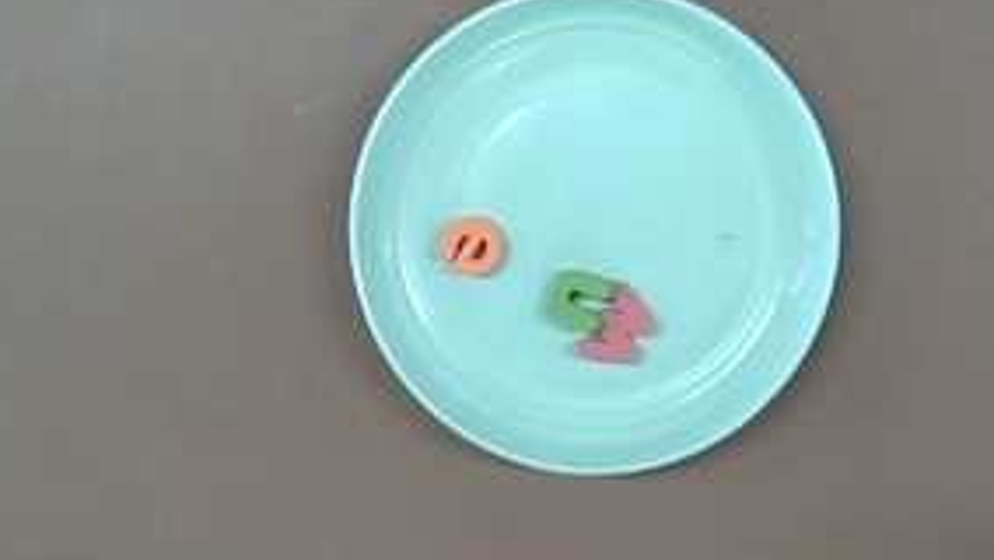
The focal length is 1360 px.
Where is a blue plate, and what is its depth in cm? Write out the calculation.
Location: (638, 145)
Edge pixels: (351, 229), (838, 229)
Apparent size = 838 - 351 = 487 px
Actual size ~ 19.7 cm
Distance = focal length * actual size / apparent size = 1360 * 19.7 / 487 = 55.0 cm
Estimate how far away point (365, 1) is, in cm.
56.2
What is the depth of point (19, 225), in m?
0.581
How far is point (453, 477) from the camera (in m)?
0.593
